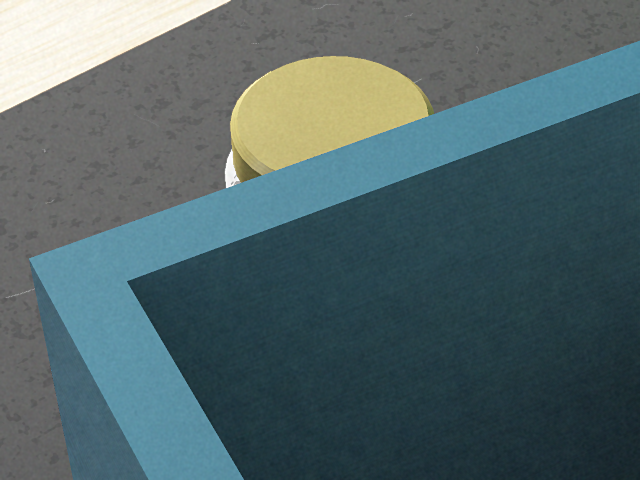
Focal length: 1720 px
the spot at pixel 544,381 camera distance ... 15.5 inches
camera depth of the spot at pixel 599,58 ... 13.7 inches
camera range gap the spot at pixel 219,176 over the spot at pixel 555,101 ... 12.1 inches
3D distance between the spot at pixel 623,289 and the spot at pixel 75,65 ... 66.2 inches
estimated 3D distance, the spot at pixel 599,58 to the spot at pixel 544,381 ... 3.3 inches
farther item, the spot at pixel 623,289 vs the spot at pixel 75,65 ... the spot at pixel 75,65
the spot at pixel 439,180 distance to camera ... 13.0 inches
